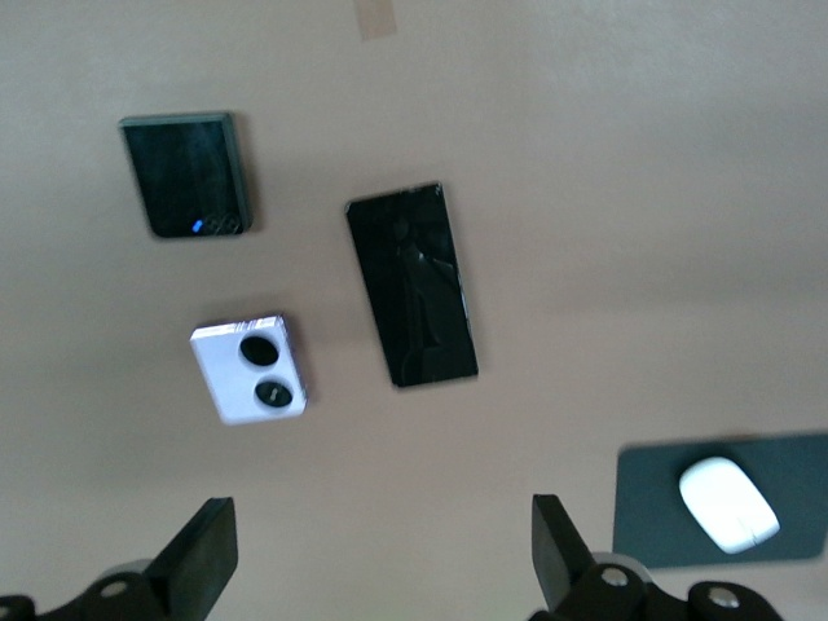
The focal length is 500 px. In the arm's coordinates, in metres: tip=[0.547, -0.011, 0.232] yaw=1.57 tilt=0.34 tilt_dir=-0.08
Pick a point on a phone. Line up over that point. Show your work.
Phone: at (401, 232)
Where the gripper would land: (411, 271)
Gap right in the image ≈ -0.007 m
Gap up in the image ≈ 0.030 m
Image right, in the arm's axes = (cos(yaw), sin(yaw)) = (cos(1.57), sin(1.57)) = (0.001, 1.000)
Image up, in the arm's axes = (-sin(yaw), cos(yaw)) = (-1.000, 0.001)
Move = gap right · image right + gap up · image up = -0.007 · (0.001, 1.000) + 0.030 · (-1.000, 0.001) = (-0.030, -0.007) m
New position = tip + move = (0.547, -0.011) + (-0.030, -0.007) = (0.517, -0.018) m
Distance to move = √((-0.030)² + (-0.007)²) = 0.031 m
Lined up to begin with (within 0.02 m)? 0.031 ≥ 0.02, so no
